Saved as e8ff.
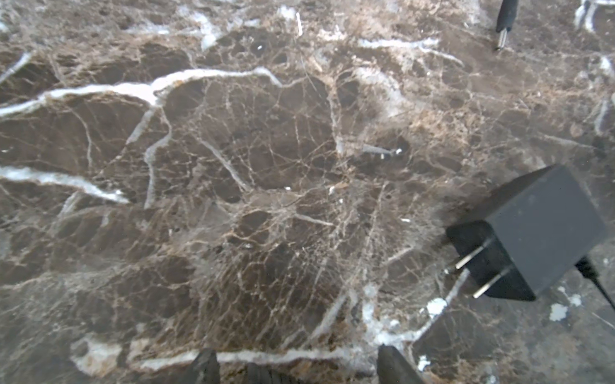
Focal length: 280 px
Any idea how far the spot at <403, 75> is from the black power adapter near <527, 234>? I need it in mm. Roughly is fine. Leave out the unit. 91
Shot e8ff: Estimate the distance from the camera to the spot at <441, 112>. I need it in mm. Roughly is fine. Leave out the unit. 151
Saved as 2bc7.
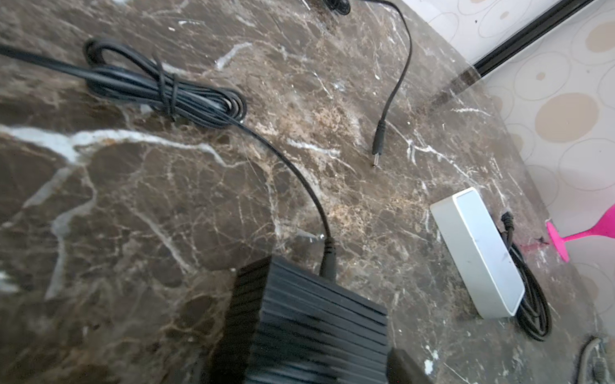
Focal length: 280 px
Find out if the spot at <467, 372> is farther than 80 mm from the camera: Yep
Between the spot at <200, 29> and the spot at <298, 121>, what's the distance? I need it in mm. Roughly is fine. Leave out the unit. 75
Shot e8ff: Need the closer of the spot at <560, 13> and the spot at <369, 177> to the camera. spot at <369, 177>
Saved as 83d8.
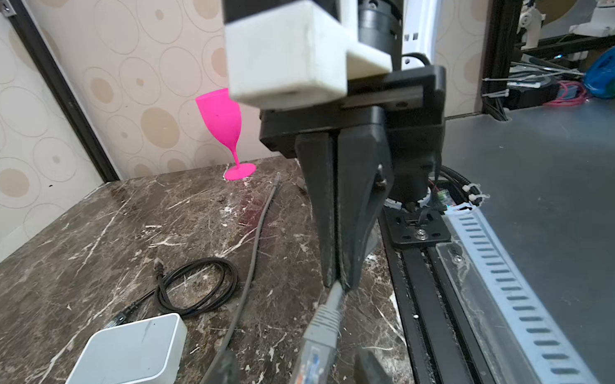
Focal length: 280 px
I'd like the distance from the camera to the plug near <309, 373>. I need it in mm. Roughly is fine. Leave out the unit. 99
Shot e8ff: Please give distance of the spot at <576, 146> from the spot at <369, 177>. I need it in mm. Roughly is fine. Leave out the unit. 124
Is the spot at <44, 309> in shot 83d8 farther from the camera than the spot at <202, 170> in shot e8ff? Yep
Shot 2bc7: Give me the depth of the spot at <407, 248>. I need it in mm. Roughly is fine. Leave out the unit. 211
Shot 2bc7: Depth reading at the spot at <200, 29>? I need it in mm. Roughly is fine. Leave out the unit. 164
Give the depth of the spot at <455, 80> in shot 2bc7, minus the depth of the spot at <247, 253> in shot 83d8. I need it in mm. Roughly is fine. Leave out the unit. 128
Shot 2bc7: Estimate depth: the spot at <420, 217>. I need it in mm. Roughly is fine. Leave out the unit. 243
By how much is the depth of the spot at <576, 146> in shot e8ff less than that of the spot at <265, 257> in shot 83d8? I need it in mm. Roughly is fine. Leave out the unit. 224
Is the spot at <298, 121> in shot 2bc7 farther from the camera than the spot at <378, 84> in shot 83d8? Yep
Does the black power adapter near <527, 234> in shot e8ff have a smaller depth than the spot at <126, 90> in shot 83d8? Yep
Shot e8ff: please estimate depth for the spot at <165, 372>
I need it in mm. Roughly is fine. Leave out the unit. 100
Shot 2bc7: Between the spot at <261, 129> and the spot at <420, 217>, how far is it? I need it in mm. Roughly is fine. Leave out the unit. 156
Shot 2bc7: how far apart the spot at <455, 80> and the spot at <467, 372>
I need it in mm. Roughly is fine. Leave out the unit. 477
